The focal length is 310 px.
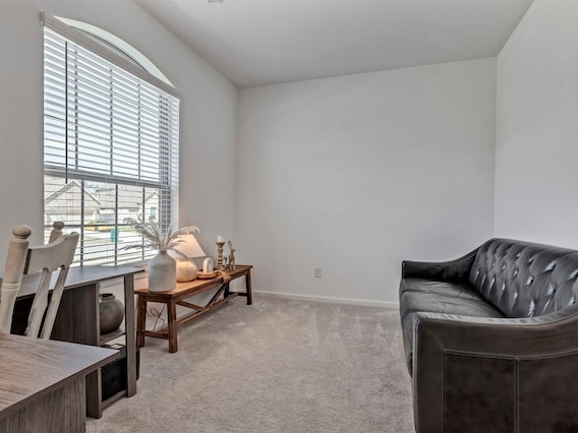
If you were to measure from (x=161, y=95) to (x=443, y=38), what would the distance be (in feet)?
8.66

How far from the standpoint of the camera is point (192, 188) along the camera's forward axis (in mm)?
3212

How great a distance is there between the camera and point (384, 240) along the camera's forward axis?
140 inches

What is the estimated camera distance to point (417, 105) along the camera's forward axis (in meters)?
3.45

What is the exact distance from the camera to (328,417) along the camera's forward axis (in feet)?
5.25

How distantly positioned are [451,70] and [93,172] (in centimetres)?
355

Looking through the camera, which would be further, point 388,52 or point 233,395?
point 388,52

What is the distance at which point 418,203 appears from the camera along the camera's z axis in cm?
346

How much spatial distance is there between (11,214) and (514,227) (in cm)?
357

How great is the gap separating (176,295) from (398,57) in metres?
3.13

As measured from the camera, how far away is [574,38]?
1.77m

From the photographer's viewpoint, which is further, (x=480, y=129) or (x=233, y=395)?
(x=480, y=129)

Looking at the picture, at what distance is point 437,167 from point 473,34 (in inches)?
49.9

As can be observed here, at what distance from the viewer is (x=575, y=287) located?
124 centimetres

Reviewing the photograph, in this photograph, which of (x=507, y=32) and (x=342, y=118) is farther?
(x=342, y=118)

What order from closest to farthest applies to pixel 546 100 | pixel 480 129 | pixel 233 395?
pixel 233 395 < pixel 546 100 < pixel 480 129

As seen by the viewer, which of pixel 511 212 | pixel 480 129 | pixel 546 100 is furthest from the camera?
pixel 480 129

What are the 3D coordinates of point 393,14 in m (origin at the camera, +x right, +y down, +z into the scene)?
(0.86, -1.66, 2.55)

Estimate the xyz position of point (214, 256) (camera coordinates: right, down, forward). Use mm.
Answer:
(-852, 459, 3588)

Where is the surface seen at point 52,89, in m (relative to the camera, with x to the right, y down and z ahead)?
(-1.43, -0.76, 1.91)

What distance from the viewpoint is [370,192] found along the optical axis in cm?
362

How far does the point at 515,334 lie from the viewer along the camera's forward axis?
1.10 metres

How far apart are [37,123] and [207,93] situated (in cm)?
192
